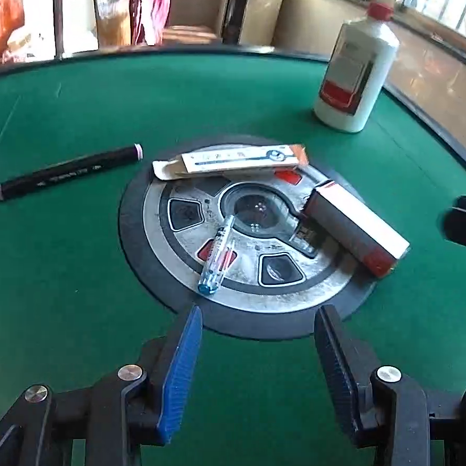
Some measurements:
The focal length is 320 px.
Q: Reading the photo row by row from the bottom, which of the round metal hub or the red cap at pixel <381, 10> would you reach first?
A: the round metal hub
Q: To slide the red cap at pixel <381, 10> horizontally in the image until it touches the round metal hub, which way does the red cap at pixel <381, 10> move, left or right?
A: left
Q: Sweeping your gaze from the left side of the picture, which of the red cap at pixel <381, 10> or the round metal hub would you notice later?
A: the red cap
